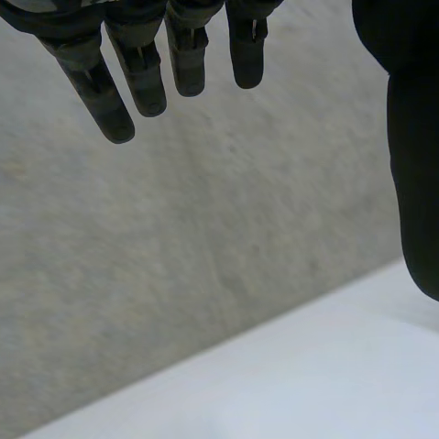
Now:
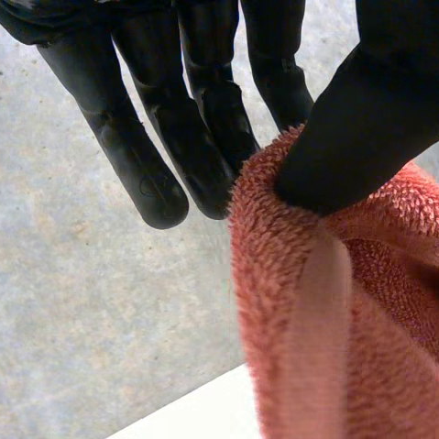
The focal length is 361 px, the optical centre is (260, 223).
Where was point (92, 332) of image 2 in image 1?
[25, 298]
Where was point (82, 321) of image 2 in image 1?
[14, 284]
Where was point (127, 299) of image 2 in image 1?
[74, 260]
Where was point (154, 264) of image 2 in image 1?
[112, 221]
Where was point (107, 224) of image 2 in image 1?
[55, 166]
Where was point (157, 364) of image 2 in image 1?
[107, 343]
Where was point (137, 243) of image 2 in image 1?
[93, 193]
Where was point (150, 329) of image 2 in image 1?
[101, 300]
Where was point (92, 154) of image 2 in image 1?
[40, 75]
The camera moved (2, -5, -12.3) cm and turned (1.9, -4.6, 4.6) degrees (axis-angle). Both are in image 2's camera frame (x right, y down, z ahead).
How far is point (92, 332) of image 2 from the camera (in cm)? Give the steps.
Same point in image 1: (25, 298)
Lens distortion: small
Corrected for the turn = (25, 298) rotated by (-1.9, 4.6, -4.6) degrees = (69, 324)
Shift in x = 69 − 92 = -23 px
Pixels from centre = 69 − 260 = -191 px
Depth = (focal length × move right − pixels from centre × move ahead) ÷ shift = (361 × 2 − (-191) × (-12.3)) ÷ (-23) = (722 − 2349.3) ÷ (-23) = -1627.3 ÷ (-23) = 70.8 cm
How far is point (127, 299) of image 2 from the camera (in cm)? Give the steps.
Same point in image 1: (74, 260)
Lens distortion: small
Corrected for the turn = (74, 260) rotated by (-1.9, 4.6, -4.6) degrees = (112, 284)
Shift in x = 112 − 127 = -15 px
Pixels from centre = 112 − 260 = -148 px
Depth = (focal length × move right − pixels from centre × move ahead) ÷ shift = (361 × 2 − (-148) × (-12.3)) ÷ (-15) = (722 − 1820.4) ÷ (-15) = -1098.4 ÷ (-15) = 73.2 cm
